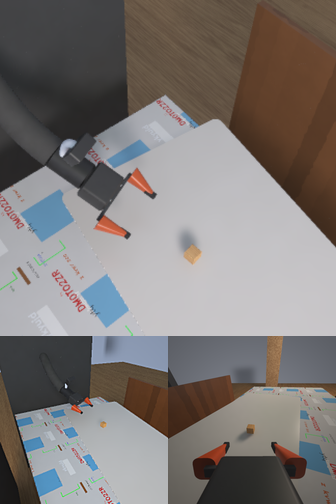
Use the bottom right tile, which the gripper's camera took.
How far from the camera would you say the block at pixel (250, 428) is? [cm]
The block at pixel (250, 428) sits 25.6 cm from the camera.
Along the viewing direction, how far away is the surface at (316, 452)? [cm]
The surface at (316, 452) has a depth from the camera of 20.2 cm.
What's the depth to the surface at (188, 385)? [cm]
Looking through the camera, the surface at (188, 385) is about 52.7 cm away.
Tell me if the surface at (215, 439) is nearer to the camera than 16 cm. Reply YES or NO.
NO
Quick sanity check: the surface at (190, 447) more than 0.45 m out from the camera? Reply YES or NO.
NO
